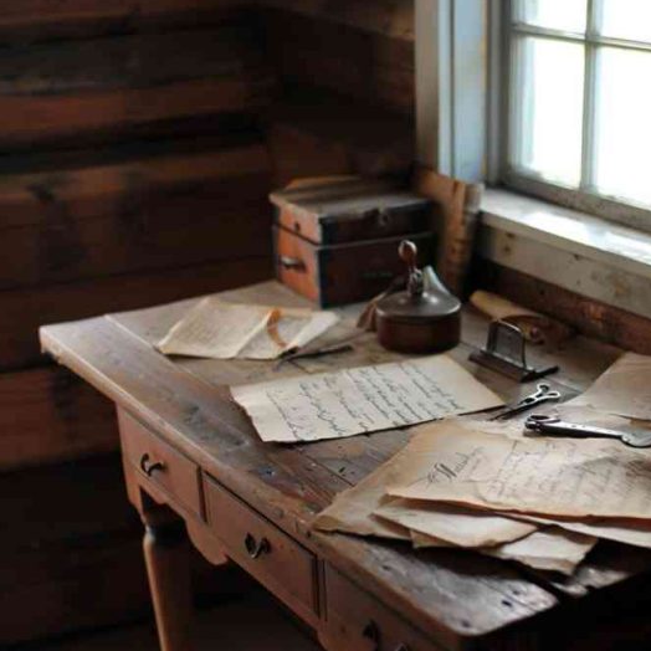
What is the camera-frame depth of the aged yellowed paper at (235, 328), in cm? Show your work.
Edge pixels: (172, 326), (325, 336)
Physical span across the view ≈ 26.5 cm
Span in the image = √((325 - 172)² + (336 - 326)²) = 153 px
Focal length ≈ 1650 px
Distance from the camera = focal length · physical span / span in the image = 1650 · 26.5 / 153 = 285.8 cm
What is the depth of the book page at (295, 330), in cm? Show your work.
Edge pixels: (240, 355), (337, 318)
Physical span across the view ≈ 17.8 cm
Span in the image = √((337 - 240)² + (355 - 318)²) = 104 px
Distance from the camera = focal length · physical span / span in the image = 1650 · 17.8 / 104 = 282.4 cm
